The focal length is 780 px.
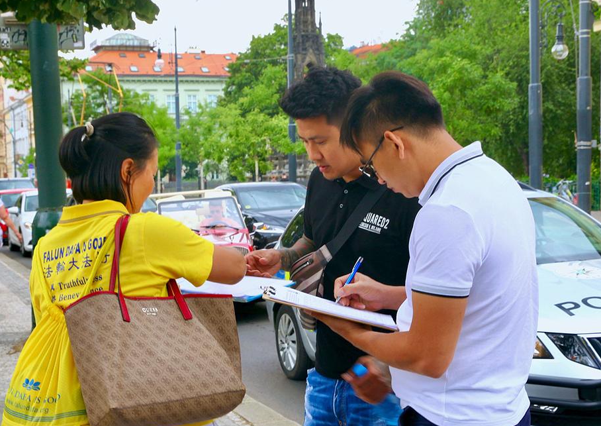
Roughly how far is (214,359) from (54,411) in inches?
17.7

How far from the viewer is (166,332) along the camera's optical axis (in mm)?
2114

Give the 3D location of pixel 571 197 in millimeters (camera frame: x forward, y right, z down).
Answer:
(25540, 8961, -525)

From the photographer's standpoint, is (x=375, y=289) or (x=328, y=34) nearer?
(x=375, y=289)

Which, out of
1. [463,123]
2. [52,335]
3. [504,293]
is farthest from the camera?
[463,123]

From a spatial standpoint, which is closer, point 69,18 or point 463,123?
point 69,18

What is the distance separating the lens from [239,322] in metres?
10.00

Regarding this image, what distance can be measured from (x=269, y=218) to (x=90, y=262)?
40.9 ft

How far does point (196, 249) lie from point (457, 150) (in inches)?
31.2

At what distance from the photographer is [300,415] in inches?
238

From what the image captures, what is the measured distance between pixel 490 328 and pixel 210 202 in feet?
35.7

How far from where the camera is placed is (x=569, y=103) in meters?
36.7

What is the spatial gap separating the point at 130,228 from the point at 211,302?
320 mm

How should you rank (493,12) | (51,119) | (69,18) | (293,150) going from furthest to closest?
(493,12), (293,150), (51,119), (69,18)

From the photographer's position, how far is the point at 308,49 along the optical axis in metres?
24.4

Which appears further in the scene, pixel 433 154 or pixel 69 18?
pixel 69 18

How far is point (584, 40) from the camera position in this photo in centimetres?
1413

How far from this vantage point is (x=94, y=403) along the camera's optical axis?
2015 millimetres

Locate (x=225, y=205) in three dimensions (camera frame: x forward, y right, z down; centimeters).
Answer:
(1242, -120, -13)

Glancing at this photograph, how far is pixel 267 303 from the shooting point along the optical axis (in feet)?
29.1

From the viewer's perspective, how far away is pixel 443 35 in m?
50.5

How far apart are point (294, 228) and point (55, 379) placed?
506 centimetres

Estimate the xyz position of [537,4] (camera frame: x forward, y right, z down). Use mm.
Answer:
(14649, 4475, -3943)
